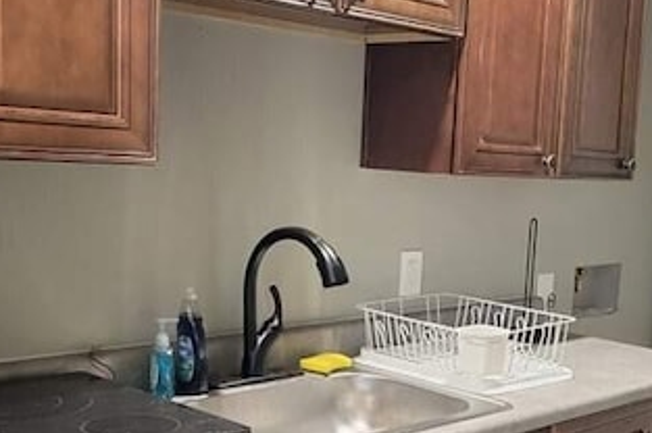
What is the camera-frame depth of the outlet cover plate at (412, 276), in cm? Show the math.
Edges: (412, 250), (409, 297)
Real size across the line of sight ≈ 12.7 cm
Apparent size = sqrt((412 - 409)^2 + (297 - 250)^2) = 47 px
Focal length ≈ 970 px
Depth = focal length * real size / apparent size = 970 * 12.7 / 47 = 262.1 cm
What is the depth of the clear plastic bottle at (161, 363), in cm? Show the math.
Edges: (162, 318), (162, 398)
Real size across the line of sight ≈ 15.6 cm
Apparent size = 398 - 318 = 80 px
Depth = focal length * real size / apparent size = 970 * 15.6 / 80 = 189.2 cm
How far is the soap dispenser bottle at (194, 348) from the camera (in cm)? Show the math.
Edges: (189, 289), (192, 395)
Real size across the line of sight ≈ 21.0 cm
Apparent size = sqrt((192 - 189)^2 + (395 - 289)^2) = 106 px
Depth = focal length * real size / apparent size = 970 * 21.0 / 106 = 192.2 cm
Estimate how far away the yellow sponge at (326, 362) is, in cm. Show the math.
Edges: (298, 363), (354, 363)
Real size across the line of sight ≈ 12.5 cm
Apparent size = 354 - 298 = 56 px
Depth = focal length * real size / apparent size = 970 * 12.5 / 56 = 216.5 cm
